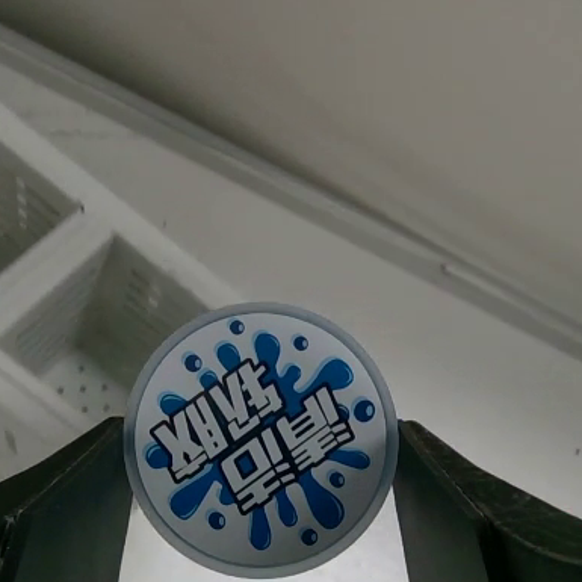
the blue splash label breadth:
6.2 centimeters
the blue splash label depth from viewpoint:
13.6 centimeters
